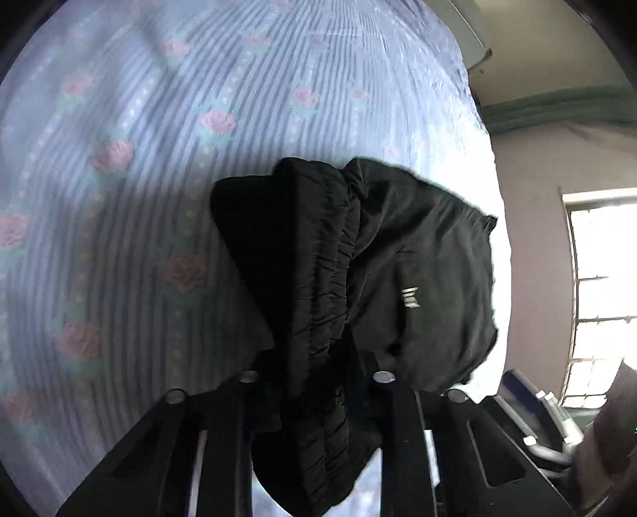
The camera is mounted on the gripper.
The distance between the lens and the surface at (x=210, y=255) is 0.107 m.
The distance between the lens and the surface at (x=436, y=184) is 0.262 m.
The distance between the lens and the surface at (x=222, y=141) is 0.111 m.
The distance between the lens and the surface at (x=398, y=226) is 0.175 m.
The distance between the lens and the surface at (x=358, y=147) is 0.174 m.
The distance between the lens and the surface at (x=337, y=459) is 0.093 m.
